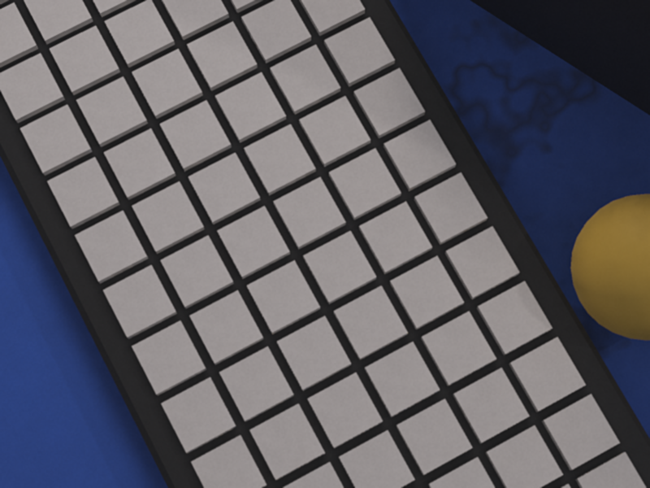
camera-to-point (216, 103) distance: 0.406 m
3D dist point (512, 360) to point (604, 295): 0.034 m
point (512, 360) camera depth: 0.388 m
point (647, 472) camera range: 0.380 m
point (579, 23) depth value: 0.396 m
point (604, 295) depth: 0.373 m
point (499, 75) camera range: 0.423 m
